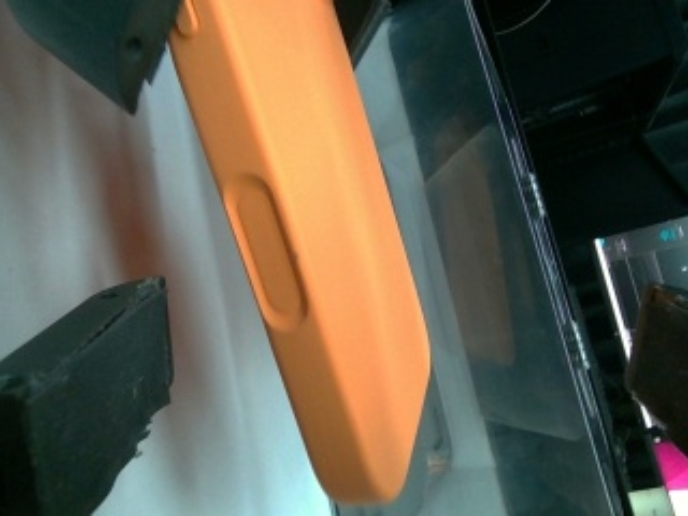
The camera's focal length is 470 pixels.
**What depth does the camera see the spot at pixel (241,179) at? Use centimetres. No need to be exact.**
I'd say 6 cm.

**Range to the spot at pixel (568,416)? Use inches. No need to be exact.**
It's about 12 in away.

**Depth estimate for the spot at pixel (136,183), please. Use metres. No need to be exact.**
Depth: 0.14 m.

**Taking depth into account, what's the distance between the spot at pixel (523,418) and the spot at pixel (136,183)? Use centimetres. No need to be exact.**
Close to 30 cm.

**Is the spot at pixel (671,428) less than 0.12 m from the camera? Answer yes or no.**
Yes

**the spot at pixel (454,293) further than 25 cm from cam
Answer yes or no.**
Yes

